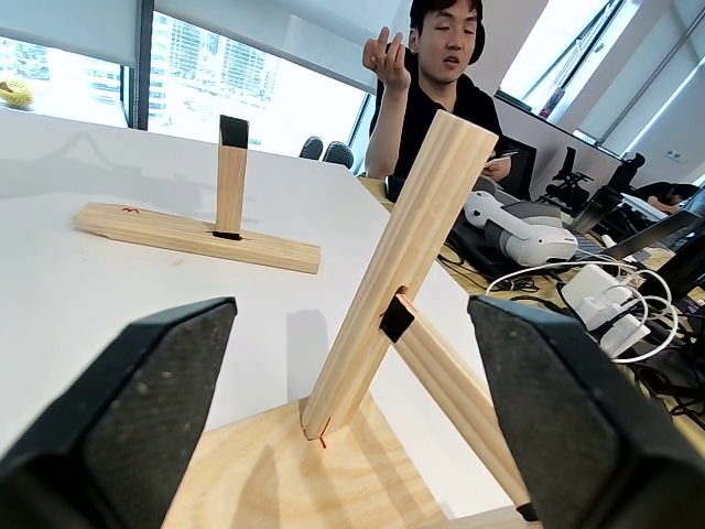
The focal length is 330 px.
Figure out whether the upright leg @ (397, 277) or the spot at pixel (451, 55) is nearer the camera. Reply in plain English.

That's the upright leg @ (397, 277).

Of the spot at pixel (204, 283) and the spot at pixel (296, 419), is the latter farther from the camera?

no

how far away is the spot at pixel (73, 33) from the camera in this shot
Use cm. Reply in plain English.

The camera is 103.7 cm from the spot at pixel (73, 33).

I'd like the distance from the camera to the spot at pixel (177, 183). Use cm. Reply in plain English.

Approximately 43.7 cm.

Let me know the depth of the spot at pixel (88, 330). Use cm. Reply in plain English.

Approximately 24.9 cm.

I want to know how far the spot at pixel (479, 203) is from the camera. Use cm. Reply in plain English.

Roughly 67.5 cm from the viewpoint.

